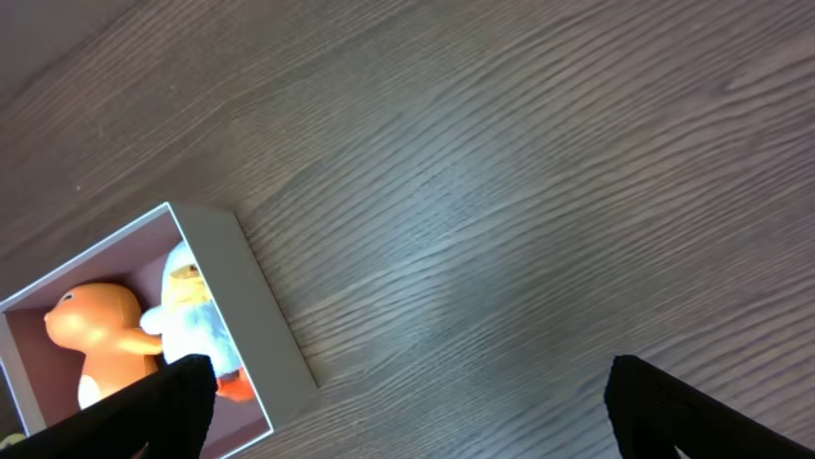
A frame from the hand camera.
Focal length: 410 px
> Report fingertip-to-orange plush animal at [92, 323] range. In centimetres, please. Just the number.
38.4
